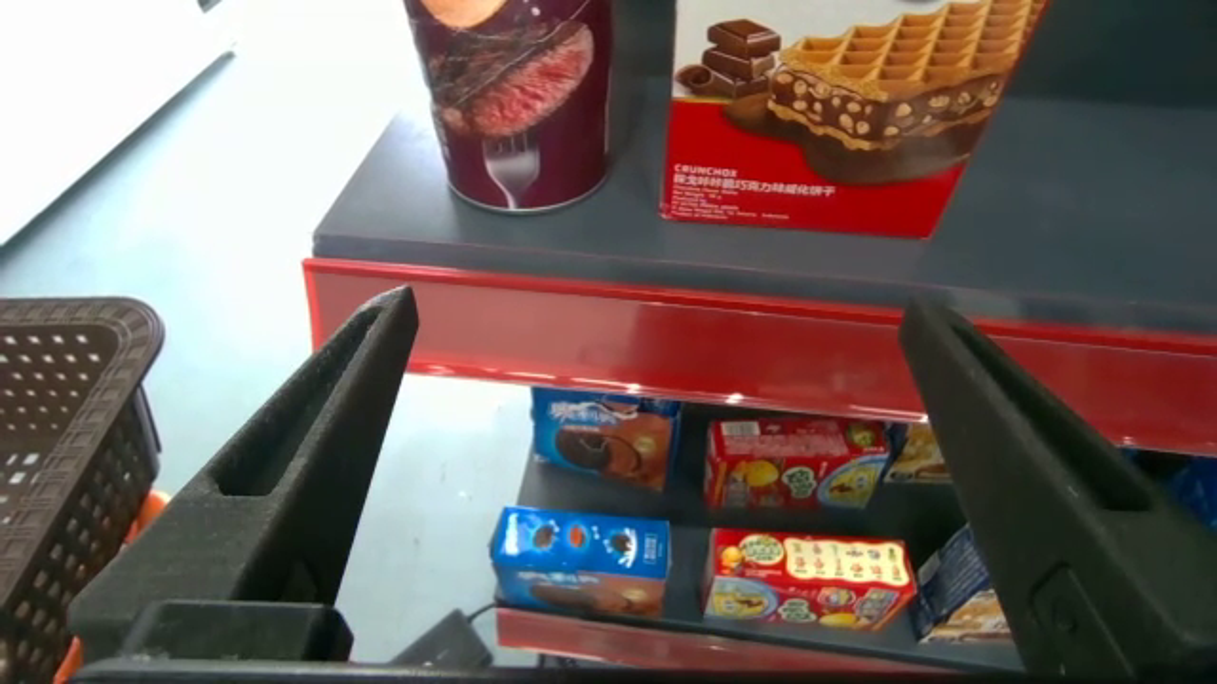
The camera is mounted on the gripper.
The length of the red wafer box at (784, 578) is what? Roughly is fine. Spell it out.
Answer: fifteen centimetres
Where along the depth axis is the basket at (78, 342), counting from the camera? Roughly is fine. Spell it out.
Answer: twenty-eight centimetres
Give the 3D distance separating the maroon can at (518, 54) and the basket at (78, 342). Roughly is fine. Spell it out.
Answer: twenty-five centimetres
